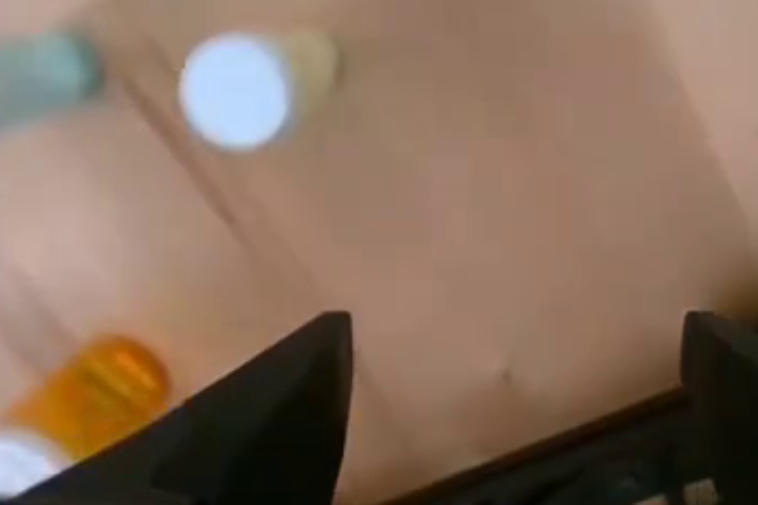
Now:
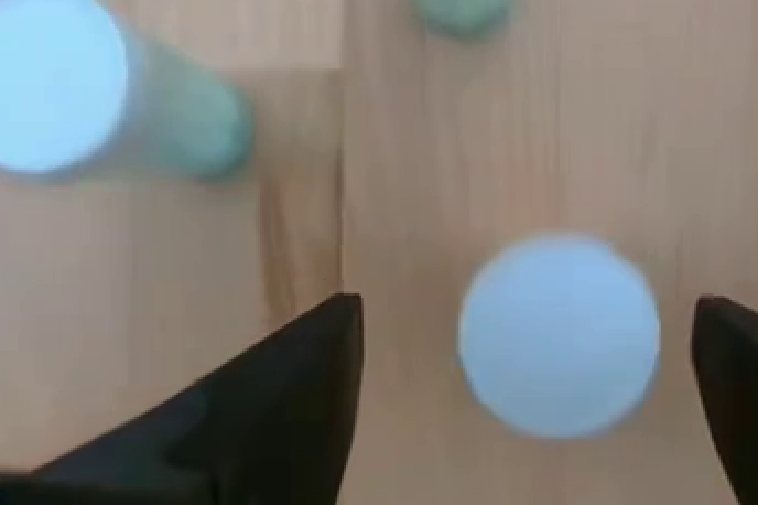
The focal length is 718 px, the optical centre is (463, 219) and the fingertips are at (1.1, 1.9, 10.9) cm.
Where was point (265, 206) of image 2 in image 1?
[132, 94]
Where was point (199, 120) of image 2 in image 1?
[46, 68]
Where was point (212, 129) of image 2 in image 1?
[61, 67]
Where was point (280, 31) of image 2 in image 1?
out of view
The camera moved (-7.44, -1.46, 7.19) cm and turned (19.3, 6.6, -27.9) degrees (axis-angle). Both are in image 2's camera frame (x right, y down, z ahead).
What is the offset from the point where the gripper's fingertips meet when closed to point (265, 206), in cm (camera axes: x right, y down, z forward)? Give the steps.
Match in image 1: (132, 94)
Lens distortion: small
Without the rotation = (132, 94) rotated by (-19.3, -6.6, 27.9) degrees = (87, 165)
Disparity in x = 87 - 265 = -178 px
Pixels from centre = 87 - 463 = -376 px
Depth = (focal length * move right - pixels from centre * move ahead) / disparity = (718 * (-7.44) - (-376) * 7.19) / (-178) = (-5341.92 - (-2703.44)) / (-178) = -2638.48 / (-178) = 14.8 cm
Right of the camera = (x - centre x) * depth / focal length = (265 - 463) * 14.8 / 718 = -4.1 cm
Down from the camera = (y - centre y) * depth / focal length = (206 - 219) * 14.8 / 718 = -0.3 cm
From the fingertips = (right, down, depth) - fingertips = (-4.1, -0.3, 14.8) - (1.1, 1.9, 10.9) = (-5.2, -2.2, 3.9) cm
Between the fingers? no
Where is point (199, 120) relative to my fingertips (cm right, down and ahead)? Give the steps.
Match in image 1: (46, 68)
Lens distortion: small
Without the rotation = (46, 68) rotated by (-19.3, -6.6, 27.9) degrees = (25, 102)
Disparity in x = 25 - 199 = -174 px
Pixels from centre = 25 - 463 = -438 px
Depth = (focal length * move right - pixels from centre * move ahead) / disparity = (718 * (-7.44) - (-438) * 7.19) / (-174) = (-5341.92 - (-3149.22)) / (-174) = -2192.7 / (-174) = 12.6 cm
Right of the camera = (x - centre x) * depth / focal length = (199 - 463) * 12.6 / 718 = -4.6 cm
Down from the camera = (y - centre y) * depth / focal length = (120 - 219) * 12.6 / 718 = -1.7 cm
From the fingertips = (right, down, depth) - fingertips = (-4.6, -1.7, 12.6) - (1.1, 1.9, 10.9) = (-5.7, -3.6, 1.7) cm
Between the fingers? no
